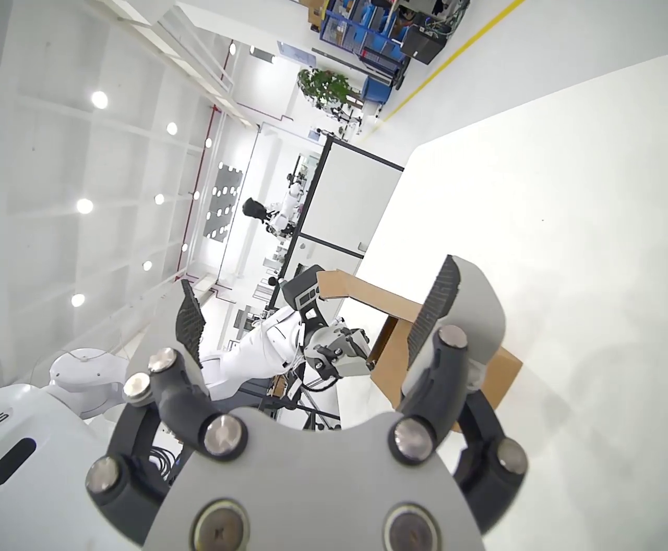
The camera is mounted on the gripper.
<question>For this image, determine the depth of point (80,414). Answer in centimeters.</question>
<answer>44.1</answer>
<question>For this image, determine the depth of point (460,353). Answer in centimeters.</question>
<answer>7.2</answer>
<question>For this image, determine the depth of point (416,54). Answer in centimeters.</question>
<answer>256.1</answer>
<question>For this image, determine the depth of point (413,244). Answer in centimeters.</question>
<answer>46.6</answer>
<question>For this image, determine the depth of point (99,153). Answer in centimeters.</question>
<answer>357.7</answer>
